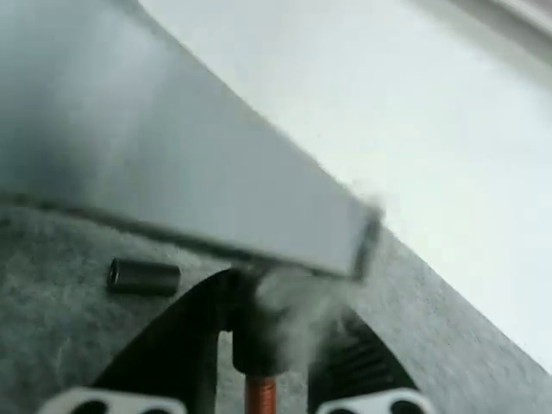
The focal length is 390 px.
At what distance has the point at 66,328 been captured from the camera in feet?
0.55

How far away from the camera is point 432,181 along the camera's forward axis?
1.341 ft

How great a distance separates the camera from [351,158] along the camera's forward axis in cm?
44.9

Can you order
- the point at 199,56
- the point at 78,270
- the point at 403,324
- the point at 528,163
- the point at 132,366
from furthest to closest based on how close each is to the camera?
the point at 199,56 → the point at 528,163 → the point at 403,324 → the point at 78,270 → the point at 132,366

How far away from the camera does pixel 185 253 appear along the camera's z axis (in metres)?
0.24

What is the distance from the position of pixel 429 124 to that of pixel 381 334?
0.23m

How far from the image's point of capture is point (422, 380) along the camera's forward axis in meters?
0.27

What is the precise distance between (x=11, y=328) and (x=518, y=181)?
0.40 meters

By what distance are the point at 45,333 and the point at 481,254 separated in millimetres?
382

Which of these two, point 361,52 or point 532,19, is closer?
point 532,19

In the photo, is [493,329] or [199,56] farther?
[199,56]

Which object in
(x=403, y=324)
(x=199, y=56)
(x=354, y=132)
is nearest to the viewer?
(x=403, y=324)

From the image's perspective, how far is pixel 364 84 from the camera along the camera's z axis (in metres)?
0.43

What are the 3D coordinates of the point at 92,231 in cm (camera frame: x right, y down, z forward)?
(-10.5, 1.3, 21.3)

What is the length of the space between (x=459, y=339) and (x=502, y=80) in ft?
0.78

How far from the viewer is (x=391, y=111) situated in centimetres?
41.7

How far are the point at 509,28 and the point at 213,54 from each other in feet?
1.13

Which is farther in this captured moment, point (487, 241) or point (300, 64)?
point (300, 64)

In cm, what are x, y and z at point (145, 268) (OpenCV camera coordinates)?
(-7.1, 3.1, 19.8)

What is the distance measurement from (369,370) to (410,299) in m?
0.28

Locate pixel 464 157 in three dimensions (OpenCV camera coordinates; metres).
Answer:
(0.178, -0.050, 0.389)

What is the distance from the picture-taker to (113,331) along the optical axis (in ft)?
0.59

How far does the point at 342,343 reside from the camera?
0.09 meters
